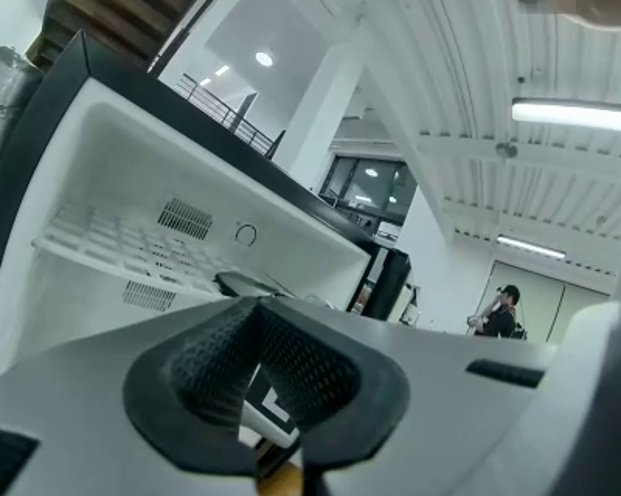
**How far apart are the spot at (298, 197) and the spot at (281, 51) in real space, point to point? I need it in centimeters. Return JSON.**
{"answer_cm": 264.3}

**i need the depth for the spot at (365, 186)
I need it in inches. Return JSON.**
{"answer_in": 222.2}

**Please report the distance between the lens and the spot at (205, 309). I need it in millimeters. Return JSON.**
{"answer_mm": 96}

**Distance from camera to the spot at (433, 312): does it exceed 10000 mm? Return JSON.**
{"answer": false}

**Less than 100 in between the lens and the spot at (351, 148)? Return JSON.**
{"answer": false}

